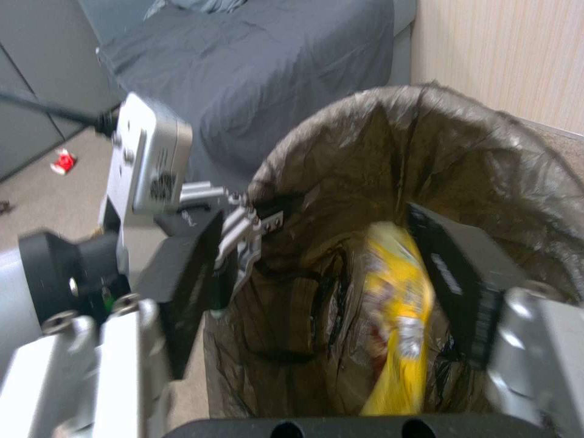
**Please give distance of point column 25, row 156 from point column 187, row 22. [meters] Digits only.**
1.088

**What's the camera-distance offset of point column 25, row 156 beyond point column 154, row 62, in meters? Digits only.**
0.582

**Can you estimate how far point column 83, row 170 is from point column 219, row 69, in meters? Digits only.**
0.983

